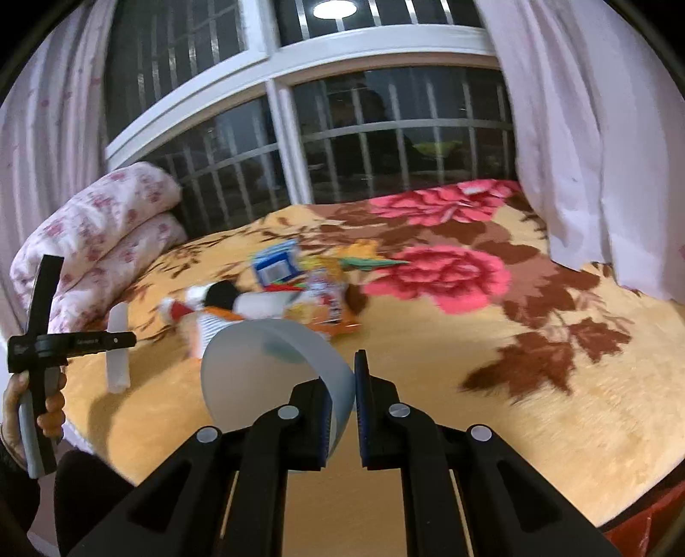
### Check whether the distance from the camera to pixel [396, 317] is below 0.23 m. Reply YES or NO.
NO

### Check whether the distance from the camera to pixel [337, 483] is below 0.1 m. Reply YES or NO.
NO

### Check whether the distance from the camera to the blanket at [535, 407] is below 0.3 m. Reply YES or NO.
YES

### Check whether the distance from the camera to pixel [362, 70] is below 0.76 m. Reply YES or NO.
YES

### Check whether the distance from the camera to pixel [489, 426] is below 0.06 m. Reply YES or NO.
NO

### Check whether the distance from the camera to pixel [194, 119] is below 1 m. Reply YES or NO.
YES

